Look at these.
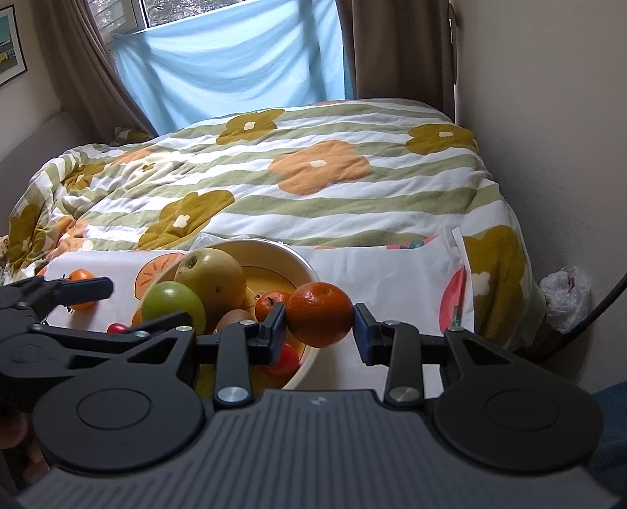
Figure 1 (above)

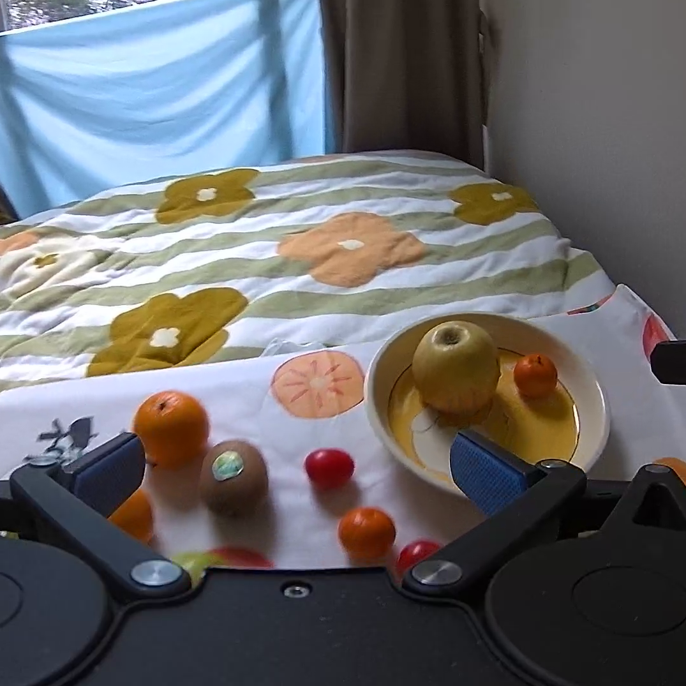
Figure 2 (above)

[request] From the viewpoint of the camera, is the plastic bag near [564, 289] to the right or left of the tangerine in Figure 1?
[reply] right
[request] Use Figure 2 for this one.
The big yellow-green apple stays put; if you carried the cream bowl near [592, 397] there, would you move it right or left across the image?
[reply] left
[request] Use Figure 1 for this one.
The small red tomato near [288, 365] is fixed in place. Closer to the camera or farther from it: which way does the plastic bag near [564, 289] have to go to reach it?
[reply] closer
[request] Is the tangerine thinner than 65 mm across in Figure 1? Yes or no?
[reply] yes
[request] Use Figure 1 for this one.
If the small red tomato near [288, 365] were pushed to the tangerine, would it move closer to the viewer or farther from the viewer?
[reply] closer
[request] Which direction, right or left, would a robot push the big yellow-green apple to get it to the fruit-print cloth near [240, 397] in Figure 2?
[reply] left
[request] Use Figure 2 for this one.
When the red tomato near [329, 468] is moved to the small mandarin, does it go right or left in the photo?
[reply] right
